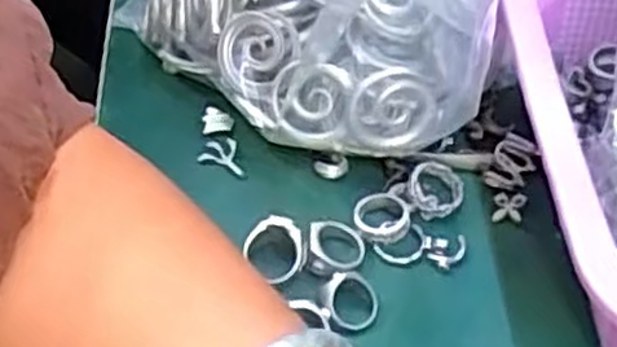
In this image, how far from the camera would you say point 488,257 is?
380mm

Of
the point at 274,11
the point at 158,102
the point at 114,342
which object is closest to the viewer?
the point at 114,342

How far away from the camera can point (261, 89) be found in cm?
39.1

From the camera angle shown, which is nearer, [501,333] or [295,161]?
[501,333]

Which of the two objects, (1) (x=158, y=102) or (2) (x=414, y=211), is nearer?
(2) (x=414, y=211)

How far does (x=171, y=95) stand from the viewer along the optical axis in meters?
0.435

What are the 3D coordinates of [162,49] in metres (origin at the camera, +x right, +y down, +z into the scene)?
(-0.069, -0.058, 0.427)

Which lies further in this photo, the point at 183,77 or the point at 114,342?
the point at 183,77

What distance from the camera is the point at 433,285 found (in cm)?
36.5

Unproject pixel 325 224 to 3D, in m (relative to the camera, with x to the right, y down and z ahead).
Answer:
(0.007, 0.021, 0.372)

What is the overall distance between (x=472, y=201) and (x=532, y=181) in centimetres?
2.8

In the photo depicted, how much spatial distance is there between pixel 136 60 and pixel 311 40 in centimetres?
10.4

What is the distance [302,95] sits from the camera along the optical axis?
38.7cm

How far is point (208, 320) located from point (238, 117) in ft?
0.500

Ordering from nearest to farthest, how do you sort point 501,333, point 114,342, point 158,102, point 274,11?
point 114,342, point 501,333, point 274,11, point 158,102

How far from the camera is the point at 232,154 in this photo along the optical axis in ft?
1.321

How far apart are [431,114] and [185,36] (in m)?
0.116

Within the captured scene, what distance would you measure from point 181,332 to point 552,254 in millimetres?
173

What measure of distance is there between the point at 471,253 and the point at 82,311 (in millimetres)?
169

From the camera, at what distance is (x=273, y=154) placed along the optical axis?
406 millimetres

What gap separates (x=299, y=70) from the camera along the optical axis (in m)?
0.383

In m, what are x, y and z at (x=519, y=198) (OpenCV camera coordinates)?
(0.090, 0.011, 0.393)

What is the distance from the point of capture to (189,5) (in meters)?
0.411
